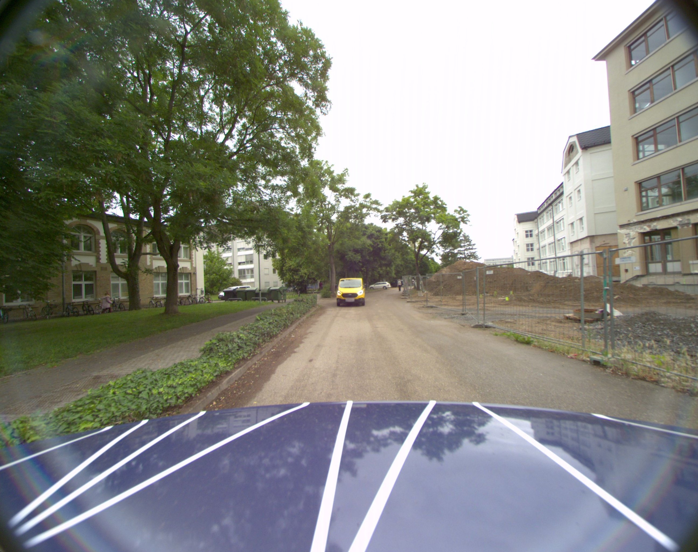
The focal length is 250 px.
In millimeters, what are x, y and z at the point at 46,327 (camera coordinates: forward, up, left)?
(11163, -2222, 13814)

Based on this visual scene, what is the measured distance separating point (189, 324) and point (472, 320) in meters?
11.3

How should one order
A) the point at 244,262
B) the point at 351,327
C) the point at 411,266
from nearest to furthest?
the point at 351,327 < the point at 244,262 < the point at 411,266

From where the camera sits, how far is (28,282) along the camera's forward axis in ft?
26.0

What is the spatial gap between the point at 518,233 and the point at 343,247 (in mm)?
70942

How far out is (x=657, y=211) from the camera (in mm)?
18808

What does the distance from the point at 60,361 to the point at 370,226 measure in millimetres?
37094

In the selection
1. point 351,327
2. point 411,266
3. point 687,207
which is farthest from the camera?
point 411,266

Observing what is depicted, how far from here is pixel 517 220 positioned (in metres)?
73.9

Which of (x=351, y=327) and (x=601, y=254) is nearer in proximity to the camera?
(x=351, y=327)

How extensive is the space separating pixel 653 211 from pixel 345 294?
2481 cm

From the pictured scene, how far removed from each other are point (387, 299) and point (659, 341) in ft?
60.0

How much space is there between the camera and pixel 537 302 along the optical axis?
1547cm

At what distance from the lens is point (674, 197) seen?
70.4ft

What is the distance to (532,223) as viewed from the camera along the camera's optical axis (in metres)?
70.0

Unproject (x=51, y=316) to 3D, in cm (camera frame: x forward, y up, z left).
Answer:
(1551, -235, 1890)

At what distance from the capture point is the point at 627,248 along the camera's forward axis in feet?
68.6

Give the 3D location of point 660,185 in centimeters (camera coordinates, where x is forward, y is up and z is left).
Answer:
(1885, 719, -2385)

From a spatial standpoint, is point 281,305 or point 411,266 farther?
point 411,266

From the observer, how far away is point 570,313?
37.5 ft

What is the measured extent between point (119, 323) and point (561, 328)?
681 inches

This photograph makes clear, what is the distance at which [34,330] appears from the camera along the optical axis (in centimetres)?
1045
